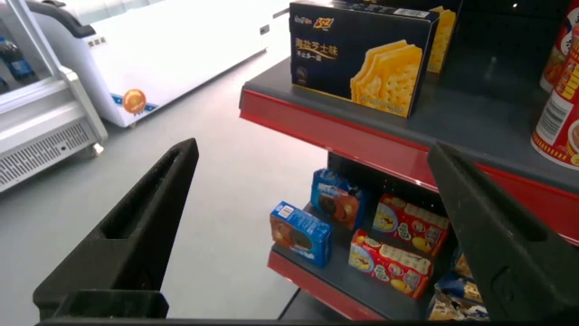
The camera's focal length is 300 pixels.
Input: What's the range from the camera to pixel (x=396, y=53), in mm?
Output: About 288 mm.
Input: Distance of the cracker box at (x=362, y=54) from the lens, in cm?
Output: 30.9 cm, roughly.
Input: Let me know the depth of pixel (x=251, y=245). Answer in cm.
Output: 116.5 cm or so.
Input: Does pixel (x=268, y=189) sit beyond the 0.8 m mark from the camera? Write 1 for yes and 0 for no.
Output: 1
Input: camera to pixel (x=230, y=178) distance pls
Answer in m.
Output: It's roughly 1.453 m from the lens.
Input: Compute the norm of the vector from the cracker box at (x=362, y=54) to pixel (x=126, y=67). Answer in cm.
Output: Looks like 175.6 cm.
